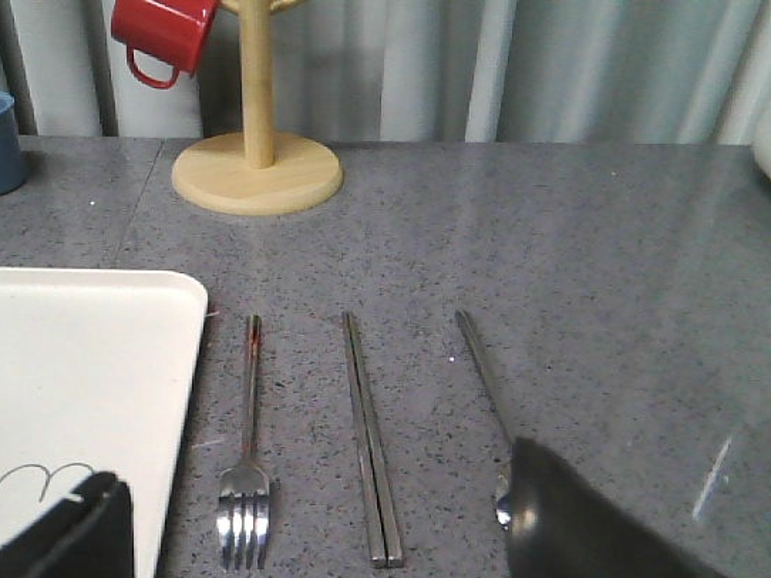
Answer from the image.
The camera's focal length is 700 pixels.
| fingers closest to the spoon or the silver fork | the silver fork |
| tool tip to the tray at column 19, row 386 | 32.4 cm |
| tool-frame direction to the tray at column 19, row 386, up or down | down |
